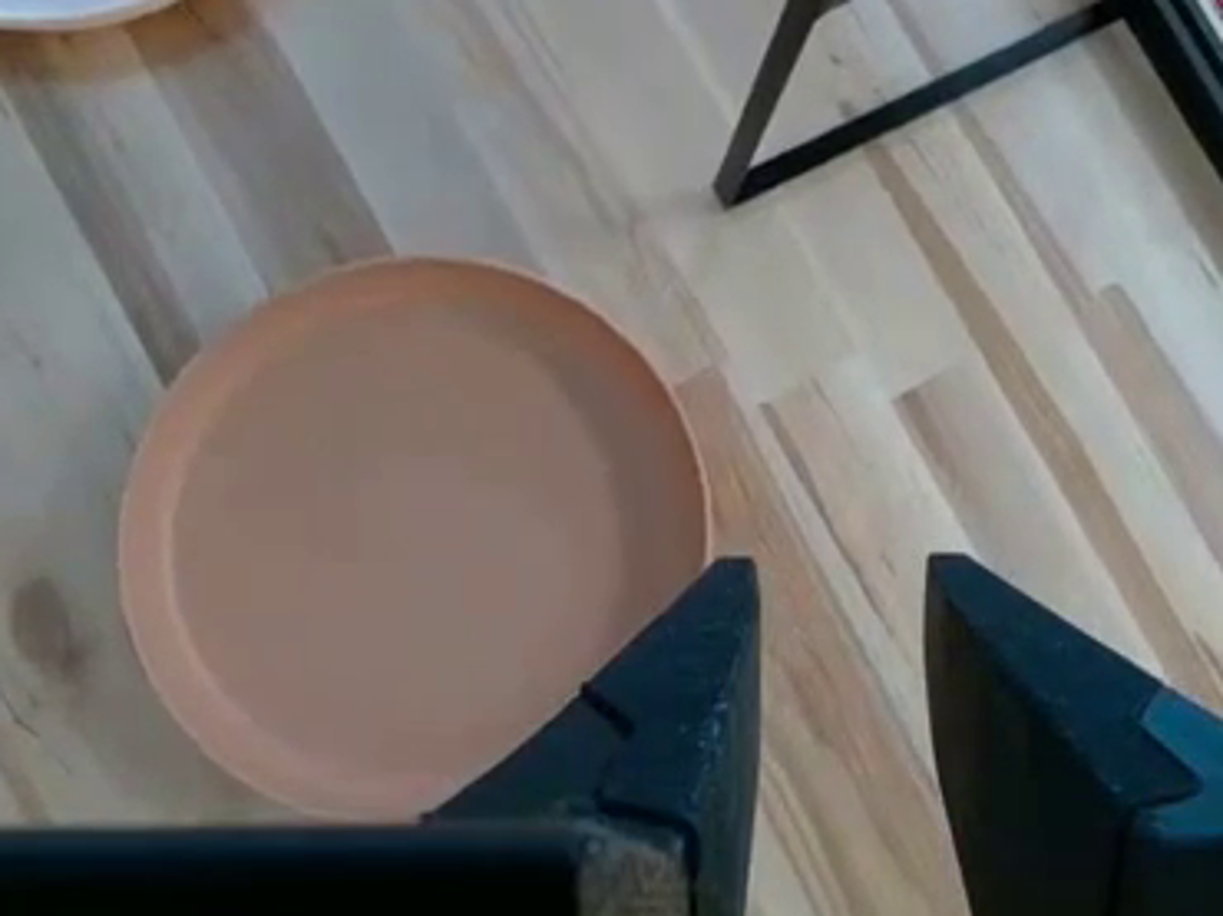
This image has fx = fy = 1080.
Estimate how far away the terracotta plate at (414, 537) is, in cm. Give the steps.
Physical span ≈ 18.6 cm
Edges: (170, 709), (617, 331)
Span in the image = √((617 − 170)² + (709 − 331)²) = 585 px
Distance = focal length × physical span / span in the image = 1080 × 18.6 / 585 = 34.3 cm
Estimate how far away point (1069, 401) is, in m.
0.429
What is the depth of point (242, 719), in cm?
34.5
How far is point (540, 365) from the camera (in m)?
0.385
